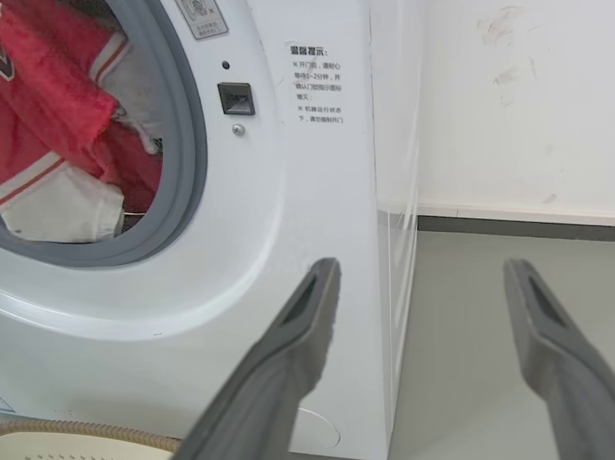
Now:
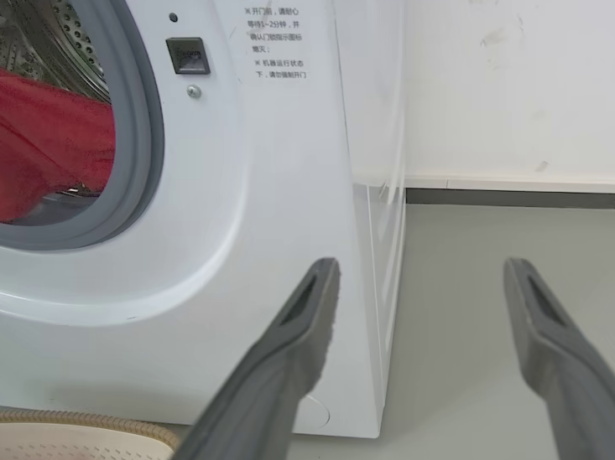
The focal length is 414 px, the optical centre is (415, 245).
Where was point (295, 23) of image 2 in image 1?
[336, 76]
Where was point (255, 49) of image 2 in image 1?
[299, 96]
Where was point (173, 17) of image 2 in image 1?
[225, 64]
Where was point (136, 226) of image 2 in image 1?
[173, 246]
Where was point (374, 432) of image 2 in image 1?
[383, 456]
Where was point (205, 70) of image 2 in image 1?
[250, 112]
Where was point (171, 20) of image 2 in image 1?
[223, 67]
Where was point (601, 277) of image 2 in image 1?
[607, 309]
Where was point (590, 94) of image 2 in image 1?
[597, 131]
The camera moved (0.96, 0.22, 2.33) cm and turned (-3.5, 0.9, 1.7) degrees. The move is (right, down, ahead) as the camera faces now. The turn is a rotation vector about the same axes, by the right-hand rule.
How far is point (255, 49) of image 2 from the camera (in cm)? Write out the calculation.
Match in image 1: (299, 96)
Lens distortion: small
Corrected for the turn = (299, 96) rotated by (3.5, -0.9, -1.7) degrees = (284, 70)
Shift in x = 284 - 255 = 29 px
Pixels from centre = 284 - 415 = -131 px
Depth = (focal length × move right - pixels from centre × move ahead) / shift = (414 × 0.96 - (-131) × 2.33) / 29 = (397.44 - (-305.23)) / 29 = 702.67 / 29 = 24.2 cm
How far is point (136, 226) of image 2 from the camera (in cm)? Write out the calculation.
Match in image 1: (173, 246)
Lens distortion: small
Corrected for the turn = (173, 246) rotated by (3.5, -0.9, -1.7) degrees = (164, 228)
Shift in x = 164 - 136 = 28 px
Pixels from centre = 164 - 415 = -251 px
Depth = (focal length × move right - pixels from centre × move ahead) / shift = (414 × 0.96 - (-251) × 2.33) / 28 = (397.44 - (-584.83)) / 28 = 982.27 / 28 = 35.1 cm
